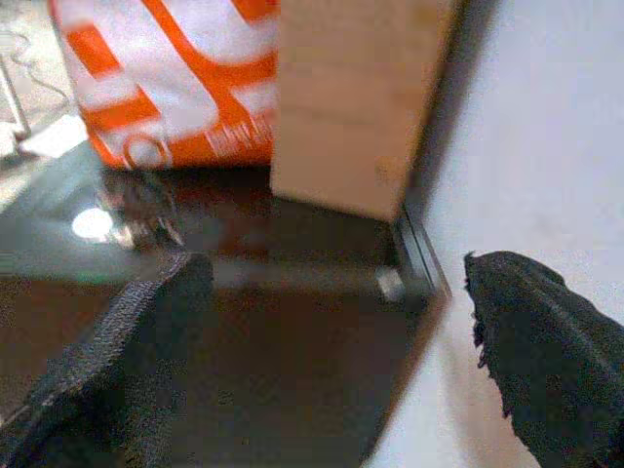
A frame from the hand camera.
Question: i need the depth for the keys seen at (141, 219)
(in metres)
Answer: 0.455 metres

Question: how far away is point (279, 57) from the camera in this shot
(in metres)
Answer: 0.402 metres

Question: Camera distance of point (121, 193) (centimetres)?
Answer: 49.2 centimetres

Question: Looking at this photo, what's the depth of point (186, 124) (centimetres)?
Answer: 48.8 centimetres

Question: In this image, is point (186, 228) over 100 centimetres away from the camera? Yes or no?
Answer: no

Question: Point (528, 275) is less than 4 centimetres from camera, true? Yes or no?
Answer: no

